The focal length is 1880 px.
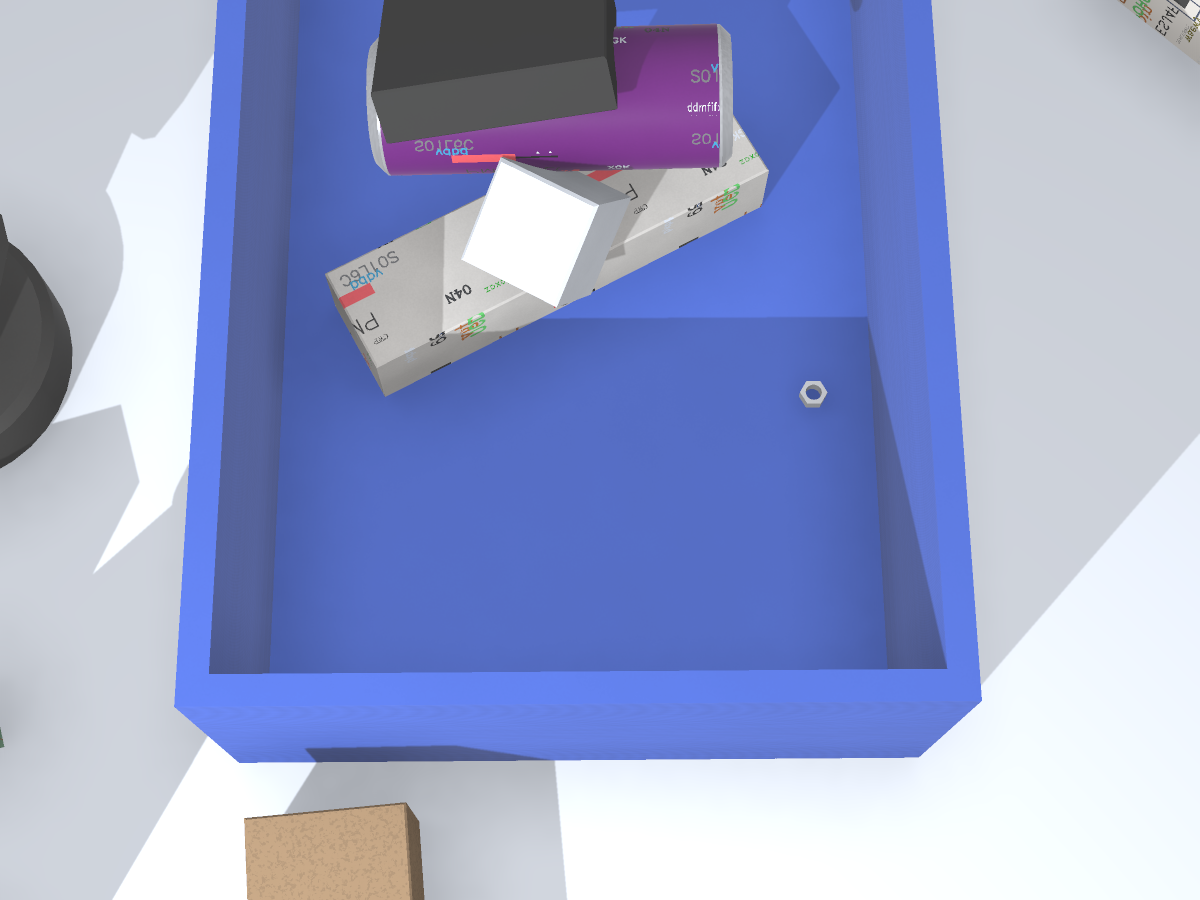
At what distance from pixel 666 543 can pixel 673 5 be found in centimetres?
24.2

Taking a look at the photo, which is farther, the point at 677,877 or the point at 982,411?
the point at 982,411

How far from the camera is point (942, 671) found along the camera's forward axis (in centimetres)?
60.9

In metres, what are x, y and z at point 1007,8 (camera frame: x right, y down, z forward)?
(0.178, -0.193, 0.822)

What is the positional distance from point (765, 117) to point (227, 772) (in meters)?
0.350

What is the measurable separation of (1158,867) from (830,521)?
18.0 centimetres

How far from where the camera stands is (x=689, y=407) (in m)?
0.760

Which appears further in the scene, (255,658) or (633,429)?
(633,429)

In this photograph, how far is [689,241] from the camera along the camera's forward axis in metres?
0.780

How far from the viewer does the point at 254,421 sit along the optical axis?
2.280ft

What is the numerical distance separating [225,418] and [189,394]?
0.433 ft

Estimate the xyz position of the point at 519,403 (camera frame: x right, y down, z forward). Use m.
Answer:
(-0.033, -0.019, 0.760)

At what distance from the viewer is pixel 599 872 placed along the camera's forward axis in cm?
70.6

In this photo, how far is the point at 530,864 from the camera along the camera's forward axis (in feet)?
2.319

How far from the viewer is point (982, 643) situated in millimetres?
734

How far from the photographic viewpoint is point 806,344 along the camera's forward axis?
76.9cm

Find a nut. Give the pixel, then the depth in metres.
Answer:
[817, 387], 0.760 metres

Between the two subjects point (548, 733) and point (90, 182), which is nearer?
point (548, 733)
